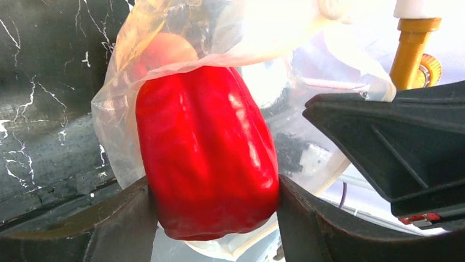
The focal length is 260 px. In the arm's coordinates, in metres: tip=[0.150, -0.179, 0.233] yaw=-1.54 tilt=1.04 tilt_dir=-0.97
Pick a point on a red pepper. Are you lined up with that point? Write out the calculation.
Red pepper: at (209, 151)
Where the gripper would land if lowered vertically: (44, 116)
Offset right in the picture ≈ -0.025 m, after correcting for the viewing angle (in raw pixels, the point is right of the landing spot)
Offset up in the picture ≈ 0.029 m, after correcting for the viewing angle (in raw pixels, the point is below the landing spot)
Picture right, in the arm's axes = (cos(yaw), sin(yaw)) = (cos(-1.54), sin(-1.54)) = (0.031, -1.000)
Picture up, in the arm's axes = (-sin(yaw), cos(yaw)) = (1.000, 0.031)
Move = offset right × picture right + offset up × picture up = -0.025 × (0.031, -1.000) + 0.029 × (1.000, 0.031) = (0.028, 0.026) m
New position = tip + move = (0.150, -0.179) + (0.028, 0.026) = (0.178, -0.153) m
Distance to move = √(0.028² + 0.026²) = 0.038 m
Lined up (within 0.02 m)? 0.038 ≥ 0.02, so no
